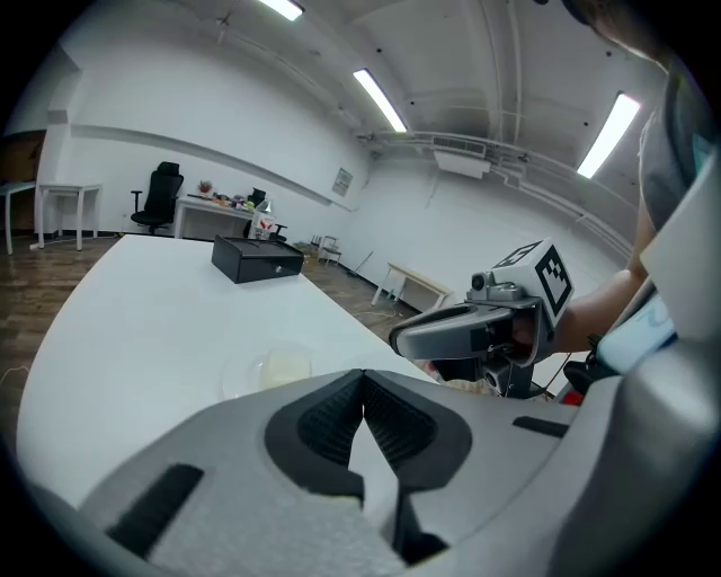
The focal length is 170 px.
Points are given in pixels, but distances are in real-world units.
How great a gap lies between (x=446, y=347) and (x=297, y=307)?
33.9 centimetres

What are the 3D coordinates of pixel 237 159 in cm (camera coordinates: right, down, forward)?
(-190.9, -198.1, 192.0)

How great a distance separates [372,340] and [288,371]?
0.675 feet

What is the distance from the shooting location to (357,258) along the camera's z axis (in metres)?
4.053

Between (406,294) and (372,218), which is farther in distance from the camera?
(372,218)

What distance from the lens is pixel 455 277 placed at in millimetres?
2884

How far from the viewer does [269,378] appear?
0.629ft

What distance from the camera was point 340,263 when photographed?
4.319 m

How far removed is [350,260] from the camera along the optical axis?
13.625 feet

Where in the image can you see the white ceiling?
(474, 67)

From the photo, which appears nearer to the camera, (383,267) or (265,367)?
(265,367)

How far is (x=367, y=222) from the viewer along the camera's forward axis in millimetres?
3913

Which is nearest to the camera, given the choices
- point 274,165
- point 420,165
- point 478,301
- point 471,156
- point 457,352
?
point 457,352

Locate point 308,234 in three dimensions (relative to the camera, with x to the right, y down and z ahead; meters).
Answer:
(-1.185, -1.183, 3.673)

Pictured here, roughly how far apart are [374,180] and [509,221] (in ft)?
10.196

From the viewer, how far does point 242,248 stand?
37.9cm

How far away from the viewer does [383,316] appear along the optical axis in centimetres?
251.4

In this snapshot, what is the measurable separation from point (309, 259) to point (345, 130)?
9.600ft
